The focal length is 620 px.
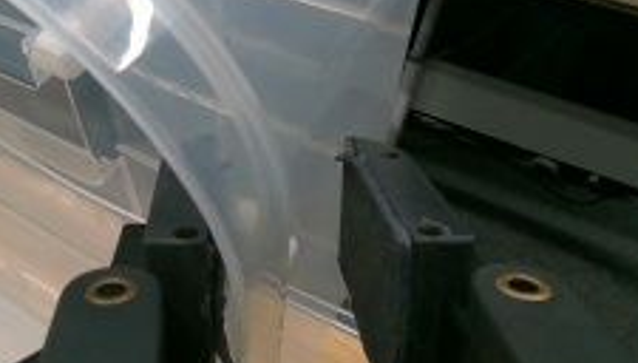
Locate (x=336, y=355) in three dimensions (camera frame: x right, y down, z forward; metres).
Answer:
(0.009, 0.106, 0.390)

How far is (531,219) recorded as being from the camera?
1783 mm

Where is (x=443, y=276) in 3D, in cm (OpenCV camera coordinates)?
(1.5, 1.2, 8.0)

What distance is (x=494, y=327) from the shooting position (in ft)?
0.231

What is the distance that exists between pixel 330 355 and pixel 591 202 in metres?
1.716

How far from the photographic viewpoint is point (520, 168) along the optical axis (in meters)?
1.987

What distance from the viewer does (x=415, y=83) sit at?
62.79 inches

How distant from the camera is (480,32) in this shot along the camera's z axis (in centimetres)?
173.4

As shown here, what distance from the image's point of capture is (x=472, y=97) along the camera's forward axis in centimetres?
157.9

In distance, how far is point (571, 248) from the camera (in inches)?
67.55

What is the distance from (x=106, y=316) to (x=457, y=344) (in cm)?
4.3

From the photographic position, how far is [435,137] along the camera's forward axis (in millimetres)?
2052

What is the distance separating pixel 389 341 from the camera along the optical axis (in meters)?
0.085

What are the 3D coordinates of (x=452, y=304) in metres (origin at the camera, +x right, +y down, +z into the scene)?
(0.016, 0.015, 0.081)
